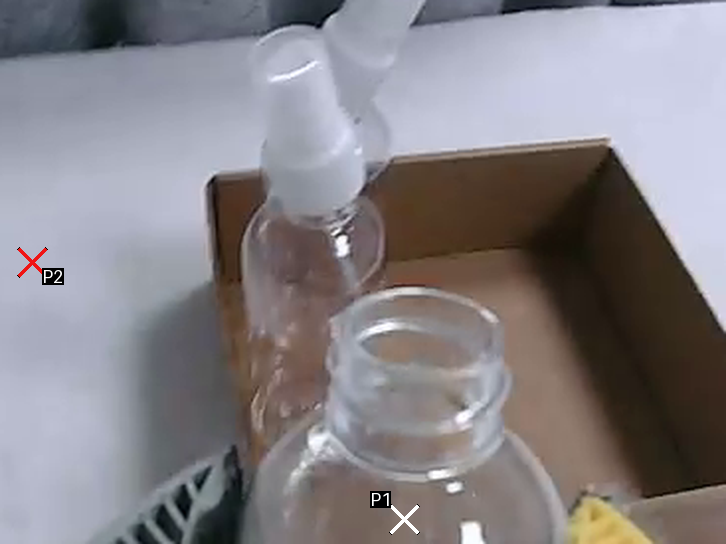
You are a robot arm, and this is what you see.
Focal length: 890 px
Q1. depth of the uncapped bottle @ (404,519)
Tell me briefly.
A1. Depth: 10.8 centimeters.

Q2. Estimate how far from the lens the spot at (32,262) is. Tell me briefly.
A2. 36.5 centimeters from the camera.

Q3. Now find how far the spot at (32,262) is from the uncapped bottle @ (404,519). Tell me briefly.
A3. Best guess: 29.5 centimeters.

